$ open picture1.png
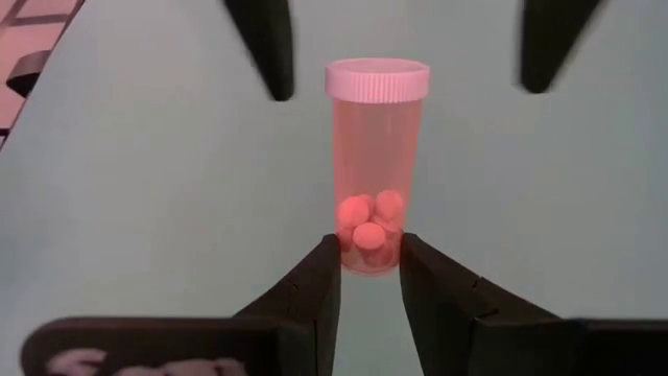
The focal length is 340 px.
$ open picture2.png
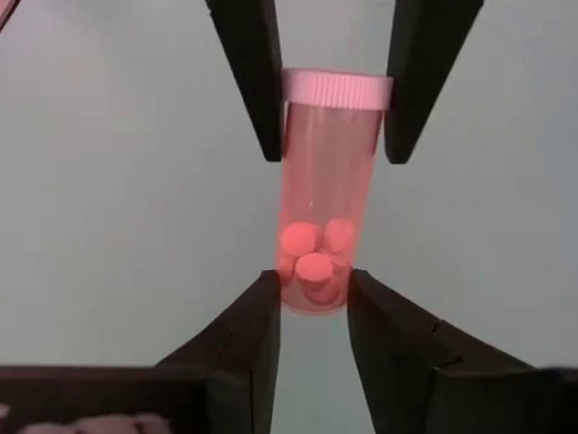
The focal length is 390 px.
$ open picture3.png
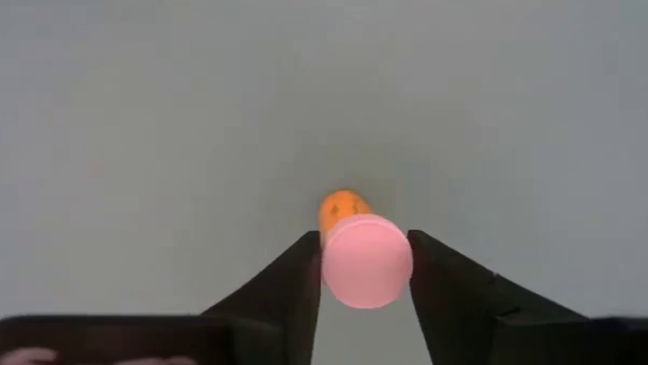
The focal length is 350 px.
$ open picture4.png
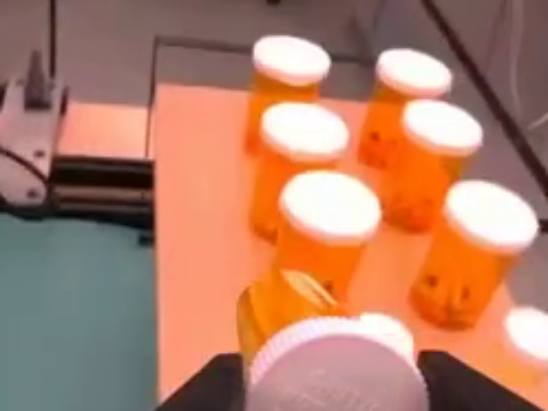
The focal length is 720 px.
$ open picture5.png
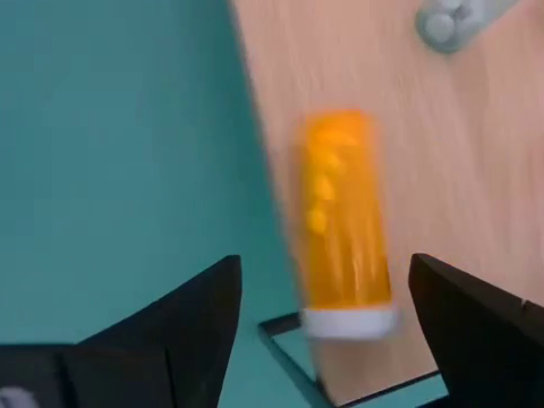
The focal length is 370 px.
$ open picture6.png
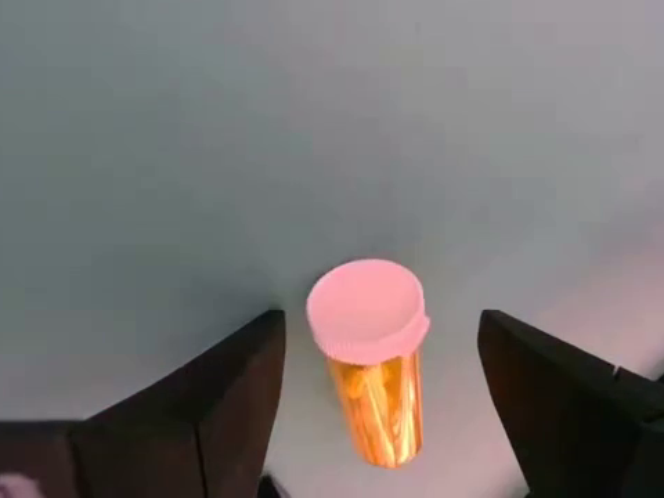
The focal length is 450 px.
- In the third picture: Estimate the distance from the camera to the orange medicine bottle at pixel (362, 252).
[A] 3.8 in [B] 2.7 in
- A
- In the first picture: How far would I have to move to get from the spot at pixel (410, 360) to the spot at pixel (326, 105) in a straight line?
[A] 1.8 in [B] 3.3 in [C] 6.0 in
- C
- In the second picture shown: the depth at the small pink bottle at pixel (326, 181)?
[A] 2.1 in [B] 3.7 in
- B
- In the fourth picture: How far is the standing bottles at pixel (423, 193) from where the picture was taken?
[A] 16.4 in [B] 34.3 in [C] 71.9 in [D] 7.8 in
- A
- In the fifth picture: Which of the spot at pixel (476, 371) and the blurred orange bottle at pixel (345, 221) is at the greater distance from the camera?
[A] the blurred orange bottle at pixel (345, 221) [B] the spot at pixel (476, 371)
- A
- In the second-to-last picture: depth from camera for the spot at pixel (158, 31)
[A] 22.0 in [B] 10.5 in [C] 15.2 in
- B
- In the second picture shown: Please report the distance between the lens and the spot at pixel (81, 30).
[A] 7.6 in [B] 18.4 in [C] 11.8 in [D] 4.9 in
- C
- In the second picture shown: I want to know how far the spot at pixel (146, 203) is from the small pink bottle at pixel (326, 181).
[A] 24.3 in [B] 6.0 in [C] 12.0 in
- B
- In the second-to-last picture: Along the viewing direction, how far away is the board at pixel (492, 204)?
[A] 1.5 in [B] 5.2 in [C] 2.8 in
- B
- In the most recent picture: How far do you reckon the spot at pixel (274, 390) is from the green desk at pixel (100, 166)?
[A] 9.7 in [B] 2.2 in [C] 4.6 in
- B
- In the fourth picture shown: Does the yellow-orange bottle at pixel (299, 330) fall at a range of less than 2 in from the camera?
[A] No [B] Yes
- A
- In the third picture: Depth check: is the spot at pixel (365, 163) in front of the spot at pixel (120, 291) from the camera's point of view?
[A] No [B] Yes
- B
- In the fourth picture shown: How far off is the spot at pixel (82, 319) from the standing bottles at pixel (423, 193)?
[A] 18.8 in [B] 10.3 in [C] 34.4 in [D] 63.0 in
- B
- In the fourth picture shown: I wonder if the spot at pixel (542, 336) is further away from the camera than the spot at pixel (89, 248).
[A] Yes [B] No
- B
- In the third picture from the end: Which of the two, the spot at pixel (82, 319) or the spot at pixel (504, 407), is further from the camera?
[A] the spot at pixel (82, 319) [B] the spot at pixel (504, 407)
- A
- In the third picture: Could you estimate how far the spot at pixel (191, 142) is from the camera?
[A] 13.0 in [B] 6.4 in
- B
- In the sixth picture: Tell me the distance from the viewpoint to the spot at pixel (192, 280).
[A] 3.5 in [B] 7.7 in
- A
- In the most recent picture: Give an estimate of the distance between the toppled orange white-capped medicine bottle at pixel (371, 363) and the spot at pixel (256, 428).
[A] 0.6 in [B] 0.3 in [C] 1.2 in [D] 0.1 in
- C
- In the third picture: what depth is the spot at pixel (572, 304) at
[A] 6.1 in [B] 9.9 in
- A
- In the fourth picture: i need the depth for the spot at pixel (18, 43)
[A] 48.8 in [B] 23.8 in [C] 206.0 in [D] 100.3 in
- D
